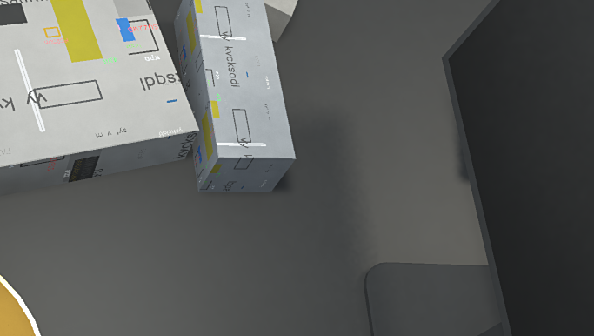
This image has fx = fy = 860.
| the box near (232, 88) depth value | 78.8 cm |
| pixel (109, 66) depth estimate | 76.6 cm |
| closest between pixel (159, 97) and pixel (168, 20) | pixel (159, 97) |
| shallower of pixel (120, 138) and pixel (393, 212) | pixel (120, 138) |
